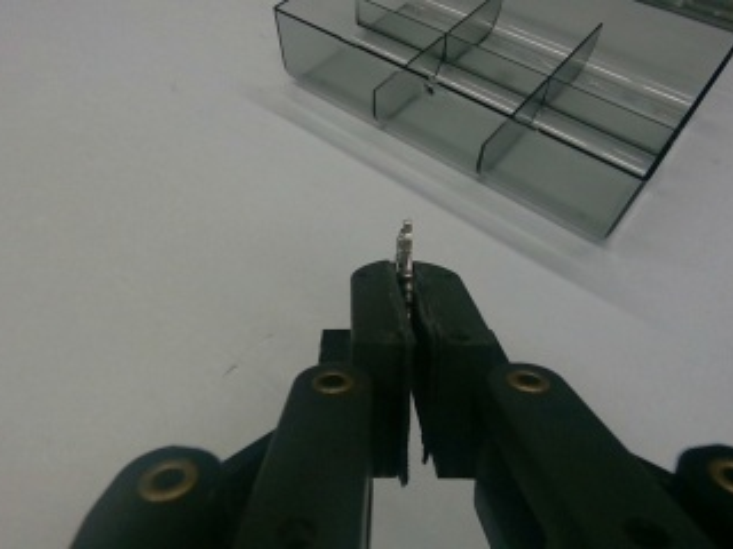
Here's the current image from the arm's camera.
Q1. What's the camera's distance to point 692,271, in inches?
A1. 8.2 inches.

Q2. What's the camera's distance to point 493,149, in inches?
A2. 8.2 inches.

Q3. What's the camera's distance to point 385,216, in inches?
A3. 8.8 inches.

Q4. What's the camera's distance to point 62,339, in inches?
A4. 7.4 inches.

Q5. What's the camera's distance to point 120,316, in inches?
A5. 7.6 inches.

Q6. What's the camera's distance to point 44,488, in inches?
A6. 6.2 inches.

